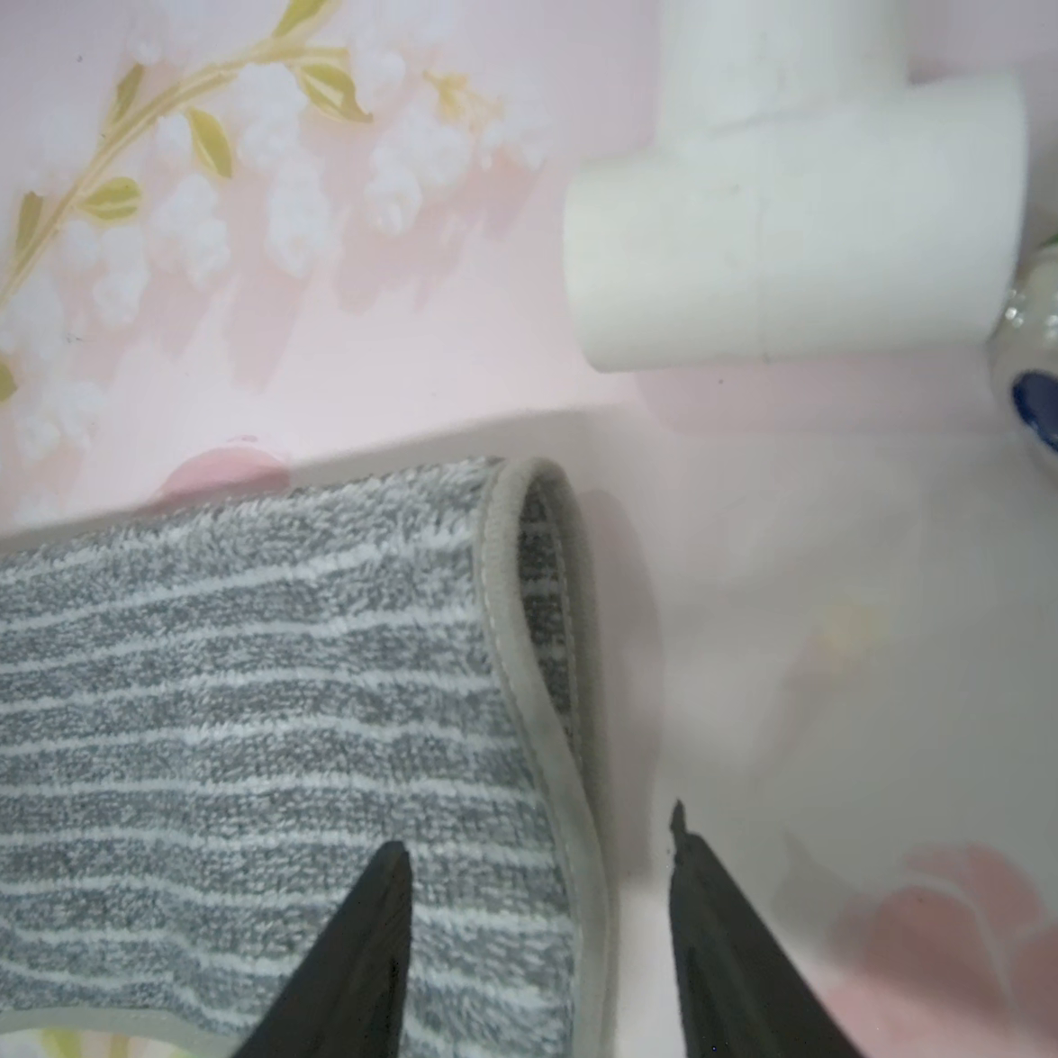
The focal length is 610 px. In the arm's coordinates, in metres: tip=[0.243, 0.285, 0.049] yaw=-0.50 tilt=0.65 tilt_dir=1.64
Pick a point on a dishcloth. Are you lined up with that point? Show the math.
Dishcloth: pixel (198, 700)
Where the gripper would land if lowered vertically: (583, 822)
Gap right in the image ≈ -0.102 m
Gap up in the image ≈ 0.014 m
Image right, in the arm's axes = (cos(yaw), sin(yaw)) = (cos(-0.50), sin(-0.50)) = (0.878, -0.479)
Image up, in the arm's axes = (-sin(yaw), cos(yaw)) = (0.479, 0.878)
Move = gap right × image right + gap up × image up = -0.102 × (0.878, -0.479) + 0.014 × (0.479, 0.878) = (-0.083, 0.061) m
Goal = tip + move = (0.243, 0.285) + (-0.083, 0.061) = (0.160, 0.346) m
Length of the move = √((-0.083)² + 0.061²) = 0.103 m
Lined up (within 0.02 m)? 0.103 ≥ 0.02, so no
